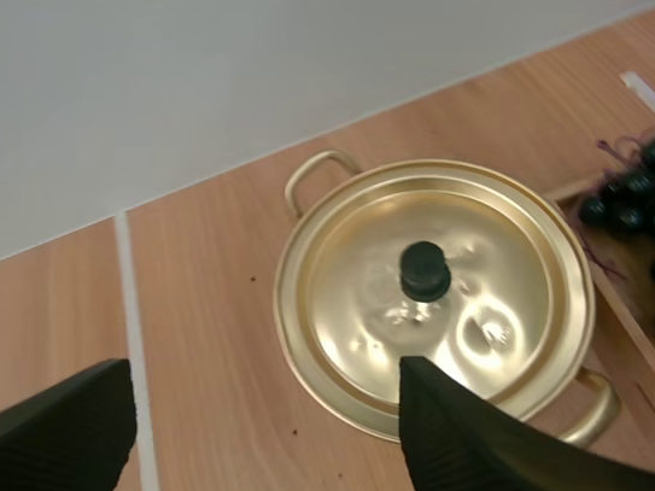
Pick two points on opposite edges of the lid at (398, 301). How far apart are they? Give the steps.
Real span ≈ 16.5 cm
Edges: (276, 322), (587, 270)
Span in pixels = √((587 - 276)² + (322 - 270)²) = 315 px
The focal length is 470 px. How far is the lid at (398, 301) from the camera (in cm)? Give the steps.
Distance from the camera = focal length × real span / span in pixels = 470 × 16.5 / 315 = 24.6 cm
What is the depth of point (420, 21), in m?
0.362
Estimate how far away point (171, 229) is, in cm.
40.9
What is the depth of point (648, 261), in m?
0.295
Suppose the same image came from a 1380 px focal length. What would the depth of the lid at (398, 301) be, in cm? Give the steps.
Distance from the camera = focal length × real span / span in pixels = 1380 × 16.5 / 315 = 72.3 cm
